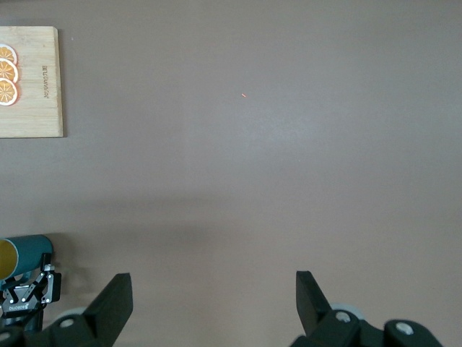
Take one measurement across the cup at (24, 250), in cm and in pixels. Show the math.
Real size: about 7.8 cm
Edge pixels: (23, 235), (27, 271)
Size in pixels = sqrt((27 - 23)^2 + (271 - 235)^2) = 36 px
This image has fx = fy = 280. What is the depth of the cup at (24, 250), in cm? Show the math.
Distance = focal length * real size / size in pixels = 280 * 7.8 / 36 = 60.7 cm
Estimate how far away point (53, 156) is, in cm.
63.3
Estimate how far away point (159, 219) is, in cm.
64.7
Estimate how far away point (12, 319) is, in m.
0.53
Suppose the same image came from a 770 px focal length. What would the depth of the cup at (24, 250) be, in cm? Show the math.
Distance = focal length * real size / size in pixels = 770 * 7.8 / 36 = 166.8 cm
